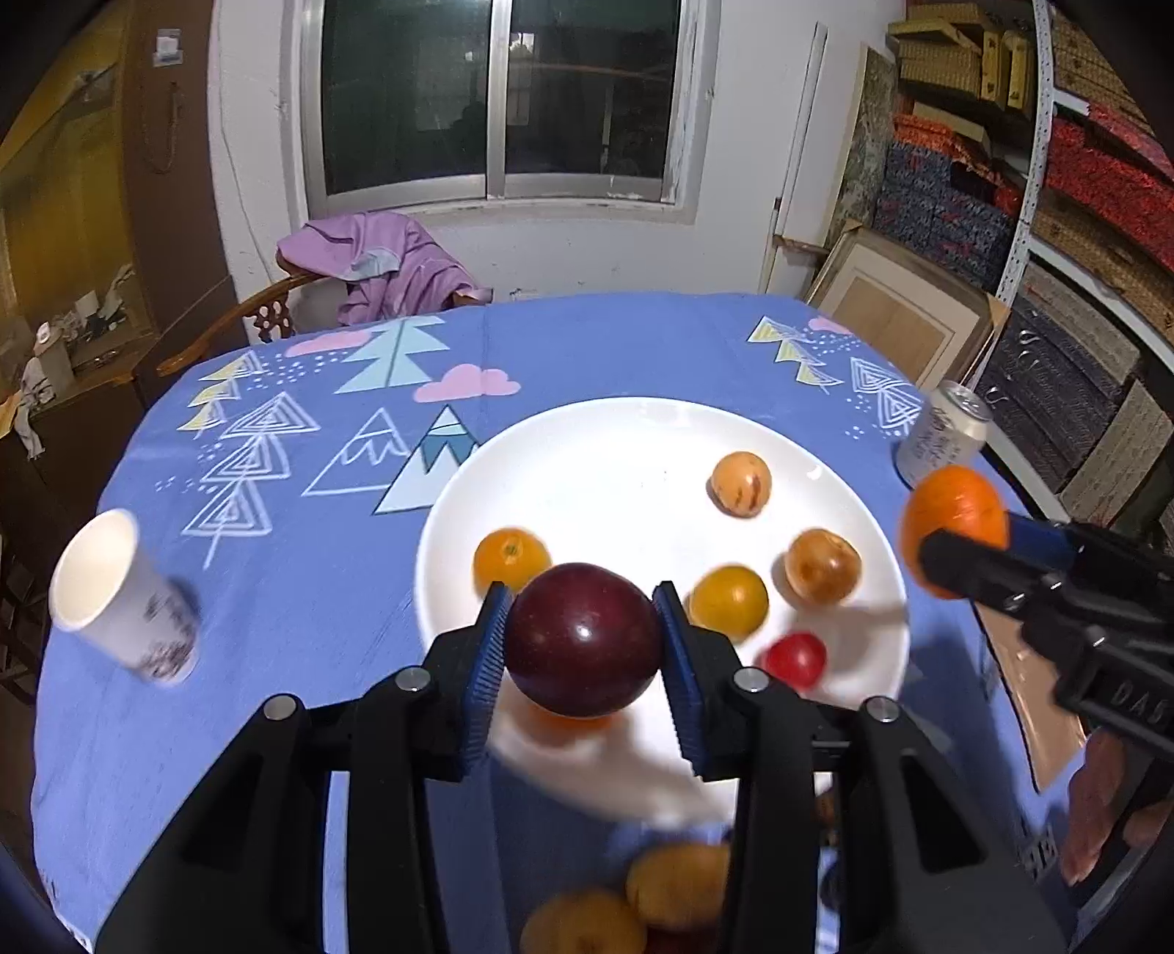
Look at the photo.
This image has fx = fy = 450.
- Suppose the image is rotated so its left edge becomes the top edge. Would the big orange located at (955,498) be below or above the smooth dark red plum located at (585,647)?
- Below
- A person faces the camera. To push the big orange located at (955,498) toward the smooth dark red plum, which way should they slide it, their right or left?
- Right
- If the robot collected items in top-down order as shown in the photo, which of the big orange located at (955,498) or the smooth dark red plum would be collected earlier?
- The big orange
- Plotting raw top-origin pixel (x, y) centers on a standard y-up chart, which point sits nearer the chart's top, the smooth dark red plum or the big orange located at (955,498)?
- The smooth dark red plum
